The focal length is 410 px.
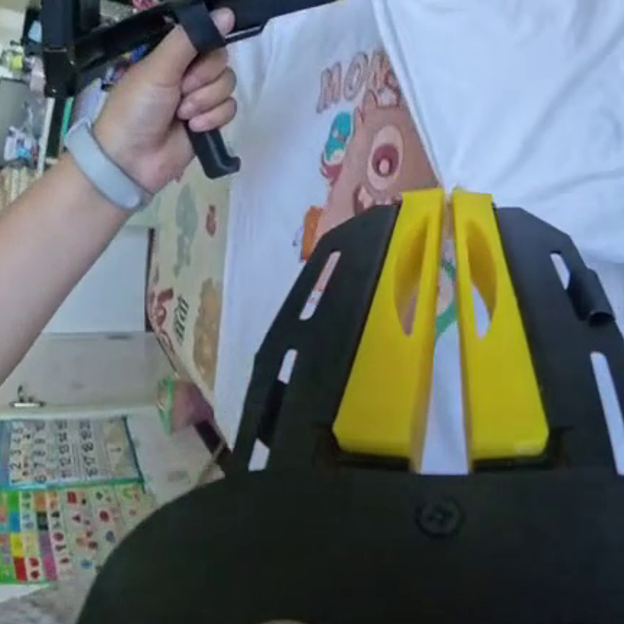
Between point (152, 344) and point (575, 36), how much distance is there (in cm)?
318.1

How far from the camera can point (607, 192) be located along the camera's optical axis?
0.14 meters

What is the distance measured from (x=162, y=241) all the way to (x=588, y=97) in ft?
2.70

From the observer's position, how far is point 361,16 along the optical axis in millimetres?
282

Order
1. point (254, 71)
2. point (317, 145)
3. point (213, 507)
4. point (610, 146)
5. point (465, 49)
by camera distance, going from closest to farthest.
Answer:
point (213, 507)
point (610, 146)
point (465, 49)
point (317, 145)
point (254, 71)

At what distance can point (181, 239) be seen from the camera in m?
0.72

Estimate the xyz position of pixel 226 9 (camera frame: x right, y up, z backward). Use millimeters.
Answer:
(-64, 170, -200)

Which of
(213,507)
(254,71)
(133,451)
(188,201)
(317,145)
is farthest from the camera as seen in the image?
(133,451)

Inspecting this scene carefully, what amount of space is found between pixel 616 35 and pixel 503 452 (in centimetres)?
19.8

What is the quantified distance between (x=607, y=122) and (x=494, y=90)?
0.07 m

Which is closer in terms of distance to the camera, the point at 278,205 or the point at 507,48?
the point at 507,48

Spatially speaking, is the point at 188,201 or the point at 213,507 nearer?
the point at 213,507

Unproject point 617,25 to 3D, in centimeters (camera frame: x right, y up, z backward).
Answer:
(14.1, 13.3, -12.1)

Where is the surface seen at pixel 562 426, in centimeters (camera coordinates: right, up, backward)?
(3.9, -2.1, -5.8)

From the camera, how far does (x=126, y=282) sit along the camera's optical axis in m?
2.93

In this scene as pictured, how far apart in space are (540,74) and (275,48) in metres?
0.35

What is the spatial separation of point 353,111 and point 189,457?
6.689 ft

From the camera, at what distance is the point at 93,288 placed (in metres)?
2.84

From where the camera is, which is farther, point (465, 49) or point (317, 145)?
point (317, 145)

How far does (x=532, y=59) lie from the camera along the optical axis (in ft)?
0.53

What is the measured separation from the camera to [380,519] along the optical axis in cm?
5.3

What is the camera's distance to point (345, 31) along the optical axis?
0.989 feet

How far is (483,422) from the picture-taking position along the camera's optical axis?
6.4cm
